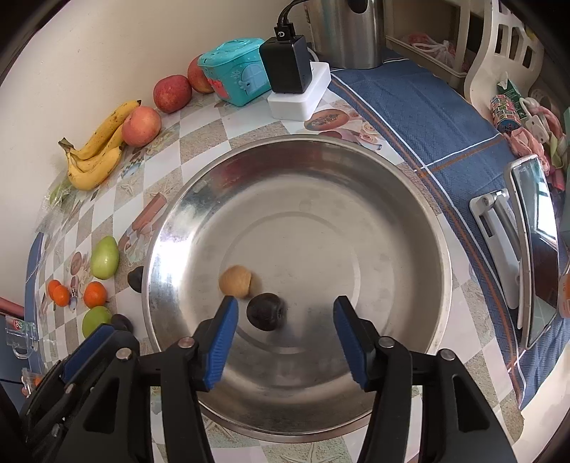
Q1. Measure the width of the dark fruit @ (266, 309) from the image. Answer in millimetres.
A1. I'd say 26 mm.

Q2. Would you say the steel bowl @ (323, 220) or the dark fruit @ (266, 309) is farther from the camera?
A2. That's the steel bowl.

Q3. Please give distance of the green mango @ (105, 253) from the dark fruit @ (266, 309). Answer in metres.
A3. Straight line: 0.199 m.

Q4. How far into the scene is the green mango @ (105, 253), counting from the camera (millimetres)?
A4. Depth: 187 mm.

